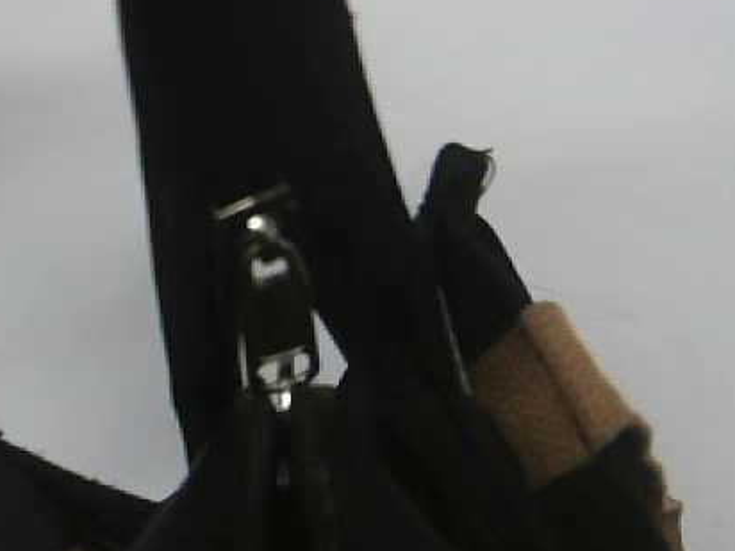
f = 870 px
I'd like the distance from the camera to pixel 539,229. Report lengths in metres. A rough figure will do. 0.38 m
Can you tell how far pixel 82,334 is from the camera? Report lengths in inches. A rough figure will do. 13 in
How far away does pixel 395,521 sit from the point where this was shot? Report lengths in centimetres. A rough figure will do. 9 cm
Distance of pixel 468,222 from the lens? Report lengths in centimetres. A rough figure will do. 18 cm
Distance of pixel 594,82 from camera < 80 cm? yep
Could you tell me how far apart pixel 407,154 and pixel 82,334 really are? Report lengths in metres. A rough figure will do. 0.16 m
